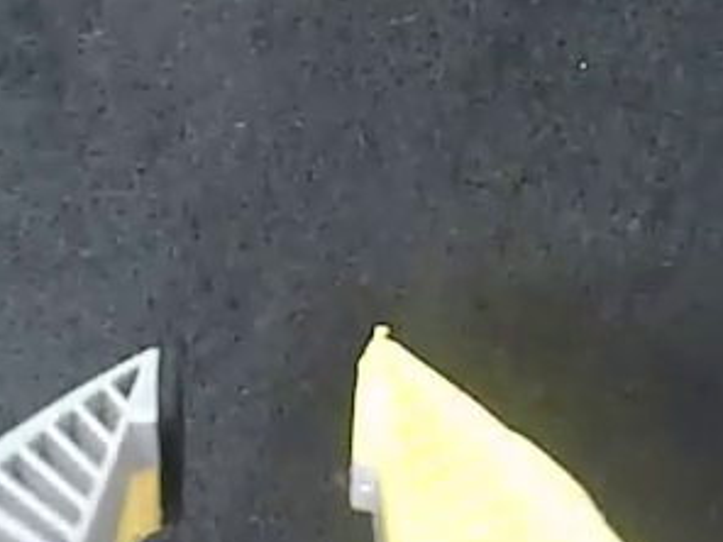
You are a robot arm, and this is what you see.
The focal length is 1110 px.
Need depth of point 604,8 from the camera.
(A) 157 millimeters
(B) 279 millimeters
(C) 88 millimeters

(A)

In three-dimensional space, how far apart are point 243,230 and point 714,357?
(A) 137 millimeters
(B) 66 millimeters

(B)

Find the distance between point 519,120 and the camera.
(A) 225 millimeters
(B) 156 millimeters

(B)

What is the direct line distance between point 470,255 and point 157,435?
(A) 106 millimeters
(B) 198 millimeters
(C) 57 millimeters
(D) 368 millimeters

(C)

